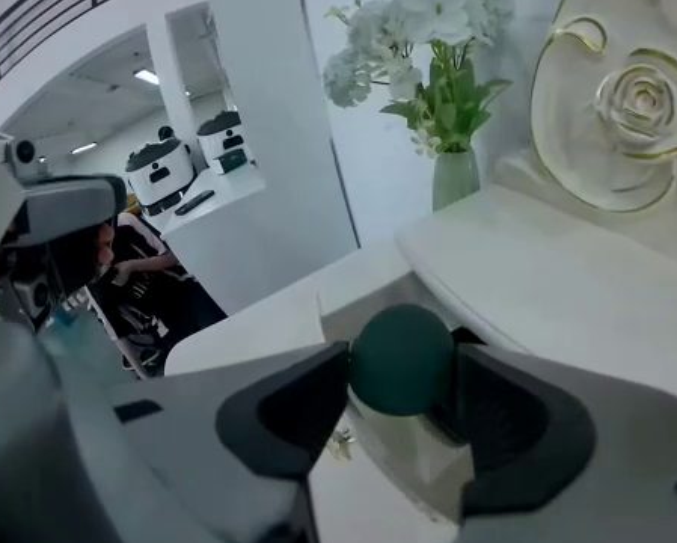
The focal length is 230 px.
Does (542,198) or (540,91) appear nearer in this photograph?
(540,91)

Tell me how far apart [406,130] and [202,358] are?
0.435m

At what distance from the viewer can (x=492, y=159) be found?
180 millimetres

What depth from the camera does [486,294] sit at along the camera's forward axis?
0.352 feet

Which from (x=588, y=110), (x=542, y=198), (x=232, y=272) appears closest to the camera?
(x=588, y=110)

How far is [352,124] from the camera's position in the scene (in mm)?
496

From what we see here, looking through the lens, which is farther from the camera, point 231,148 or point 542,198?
point 231,148

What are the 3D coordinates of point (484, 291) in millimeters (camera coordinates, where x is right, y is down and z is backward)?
(79, 14, -109)

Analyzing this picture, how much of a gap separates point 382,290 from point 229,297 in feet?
2.652

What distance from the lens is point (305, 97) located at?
1.828 feet

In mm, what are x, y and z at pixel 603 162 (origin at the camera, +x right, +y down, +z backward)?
(173, -67, -75)

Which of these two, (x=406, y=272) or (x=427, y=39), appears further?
(x=406, y=272)

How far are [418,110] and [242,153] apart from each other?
1211 millimetres

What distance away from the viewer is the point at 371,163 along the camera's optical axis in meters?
0.501

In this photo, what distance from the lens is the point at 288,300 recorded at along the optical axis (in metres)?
0.287

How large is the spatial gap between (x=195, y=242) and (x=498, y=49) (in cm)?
84.1

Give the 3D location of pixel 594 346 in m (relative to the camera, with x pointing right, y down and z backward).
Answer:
(0.113, 0.042, -0.063)

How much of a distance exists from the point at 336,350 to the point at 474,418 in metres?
0.069

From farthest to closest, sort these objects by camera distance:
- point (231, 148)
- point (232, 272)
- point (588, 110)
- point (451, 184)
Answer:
point (231, 148)
point (232, 272)
point (451, 184)
point (588, 110)

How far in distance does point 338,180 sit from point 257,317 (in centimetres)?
60.0

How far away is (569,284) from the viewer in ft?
0.290

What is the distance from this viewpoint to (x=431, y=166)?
310 mm

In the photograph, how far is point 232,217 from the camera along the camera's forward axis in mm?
702
